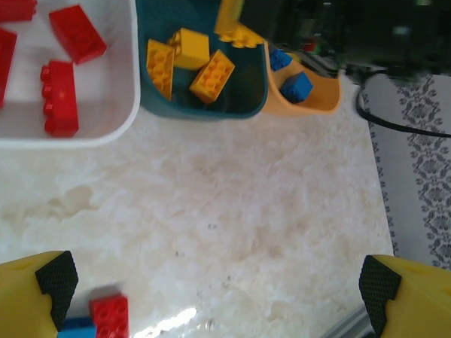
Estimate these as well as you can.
Which way should the camera turn, right or left, for the orange tub blue bricks @ x=297, y=86 to still be visible after whatever is at the centre of the current view has left the frame? Answer: right
If the teal tub yellow bricks @ x=211, y=74 started tipping sideways toward the orange tub blue bricks @ x=297, y=86, which side of the teal tub yellow bricks @ x=211, y=74, right or left as the camera sees it, would need a brace? Answer: right
